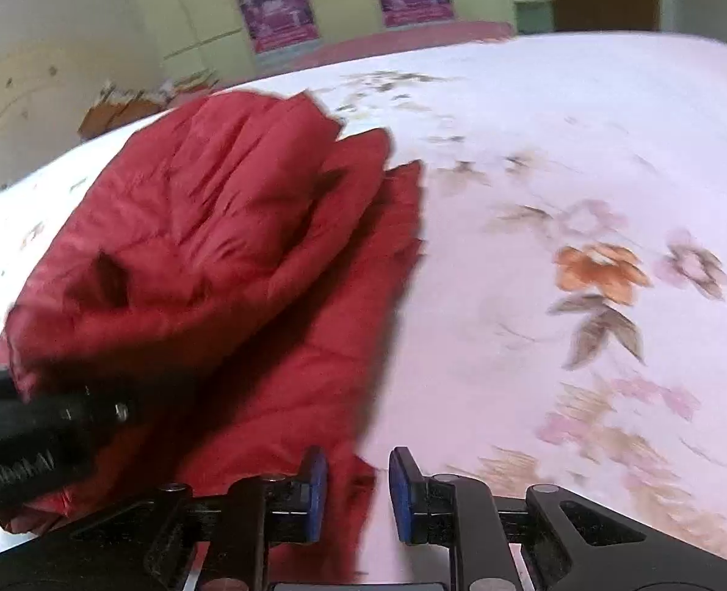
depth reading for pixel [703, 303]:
213 millimeters.
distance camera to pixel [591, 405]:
190 millimeters.
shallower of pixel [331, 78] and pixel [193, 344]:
Pixel [193, 344].
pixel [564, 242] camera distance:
272 millimeters.
